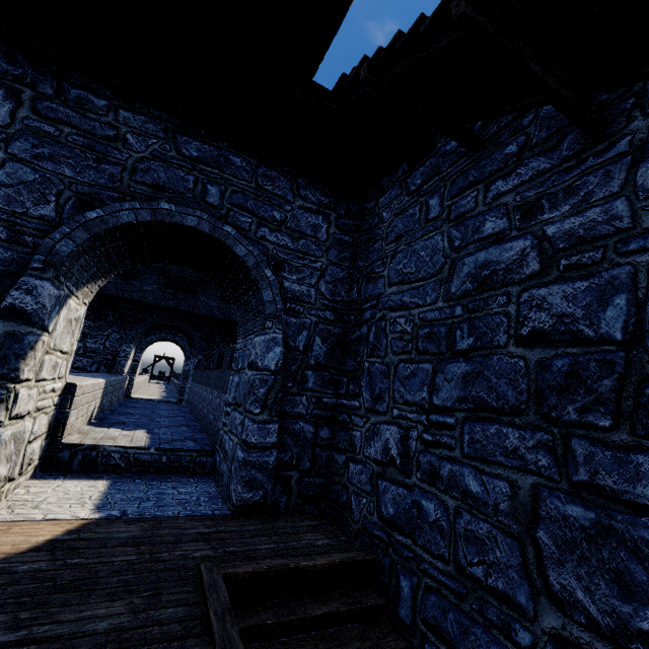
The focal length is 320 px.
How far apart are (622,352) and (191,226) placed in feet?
17.3

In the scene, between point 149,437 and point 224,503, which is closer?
point 224,503

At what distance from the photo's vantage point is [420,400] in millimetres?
4059

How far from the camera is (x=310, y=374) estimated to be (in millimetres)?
5656

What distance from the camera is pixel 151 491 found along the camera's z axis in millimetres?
5250

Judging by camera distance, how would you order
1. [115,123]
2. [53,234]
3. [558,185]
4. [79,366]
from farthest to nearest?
1. [79,366]
2. [115,123]
3. [53,234]
4. [558,185]

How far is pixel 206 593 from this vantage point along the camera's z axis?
2.85 m

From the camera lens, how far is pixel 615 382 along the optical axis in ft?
7.74

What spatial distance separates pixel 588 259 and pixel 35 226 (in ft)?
20.3

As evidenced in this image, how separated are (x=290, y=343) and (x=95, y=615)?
12.5 feet

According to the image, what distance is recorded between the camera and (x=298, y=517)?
4.91 m

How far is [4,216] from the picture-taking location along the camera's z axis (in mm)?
4086

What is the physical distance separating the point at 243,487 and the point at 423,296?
3.73 m

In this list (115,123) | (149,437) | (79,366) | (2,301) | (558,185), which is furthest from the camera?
(79,366)

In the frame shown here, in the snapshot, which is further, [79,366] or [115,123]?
[79,366]

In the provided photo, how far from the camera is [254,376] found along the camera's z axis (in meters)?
5.18

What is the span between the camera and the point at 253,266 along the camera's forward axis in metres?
5.34

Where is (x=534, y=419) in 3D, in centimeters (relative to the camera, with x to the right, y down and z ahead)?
(181, 82, 280)

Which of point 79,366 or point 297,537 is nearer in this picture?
point 297,537

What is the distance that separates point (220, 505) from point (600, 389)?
511cm

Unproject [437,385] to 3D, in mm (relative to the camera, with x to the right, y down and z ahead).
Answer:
(1344, 729, 3857)

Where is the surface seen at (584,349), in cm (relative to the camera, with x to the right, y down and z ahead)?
(207, 20, 258)

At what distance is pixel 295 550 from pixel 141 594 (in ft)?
5.62
